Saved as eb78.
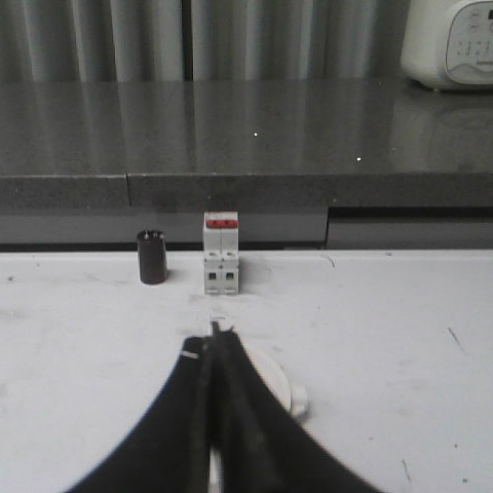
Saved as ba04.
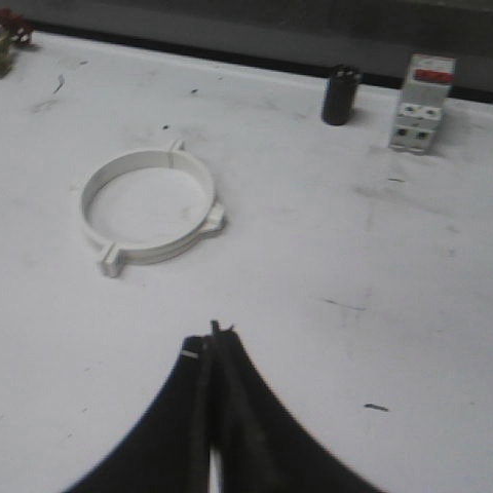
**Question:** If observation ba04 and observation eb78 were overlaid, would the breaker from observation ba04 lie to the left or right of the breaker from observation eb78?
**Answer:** right

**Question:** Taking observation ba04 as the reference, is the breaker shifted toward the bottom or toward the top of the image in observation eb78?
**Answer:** toward the bottom

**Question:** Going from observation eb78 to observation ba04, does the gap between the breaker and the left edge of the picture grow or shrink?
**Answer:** grow

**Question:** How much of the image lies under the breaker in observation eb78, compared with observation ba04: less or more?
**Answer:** less

